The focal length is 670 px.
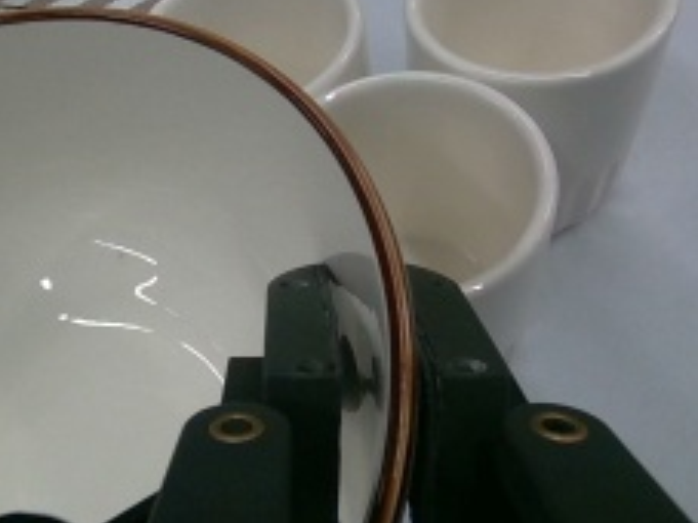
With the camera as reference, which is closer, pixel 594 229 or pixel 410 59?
pixel 410 59

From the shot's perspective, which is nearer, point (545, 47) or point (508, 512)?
point (508, 512)

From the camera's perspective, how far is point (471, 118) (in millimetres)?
155

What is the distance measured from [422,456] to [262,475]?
2.4 cm

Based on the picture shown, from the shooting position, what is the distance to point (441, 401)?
0.076 metres

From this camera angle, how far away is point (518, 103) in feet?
0.510

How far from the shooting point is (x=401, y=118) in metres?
0.163

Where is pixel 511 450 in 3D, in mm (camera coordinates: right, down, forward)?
(17, 19, 69)

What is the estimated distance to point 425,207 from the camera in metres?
0.191

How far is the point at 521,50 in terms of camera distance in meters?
0.210

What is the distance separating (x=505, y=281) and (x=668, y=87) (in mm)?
143

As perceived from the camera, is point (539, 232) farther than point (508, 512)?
Yes

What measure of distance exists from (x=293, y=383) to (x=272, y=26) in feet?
0.499

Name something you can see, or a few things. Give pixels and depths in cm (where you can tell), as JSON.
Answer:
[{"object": "cups", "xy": [545, 38], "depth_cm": 20.5}, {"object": "top bowl", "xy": [7, 361]}]

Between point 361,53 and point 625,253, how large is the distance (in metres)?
0.099

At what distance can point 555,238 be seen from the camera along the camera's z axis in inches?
8.25

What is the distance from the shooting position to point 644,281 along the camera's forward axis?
19.8 centimetres

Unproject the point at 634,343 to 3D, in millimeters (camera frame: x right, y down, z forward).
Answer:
(78, 23, 189)
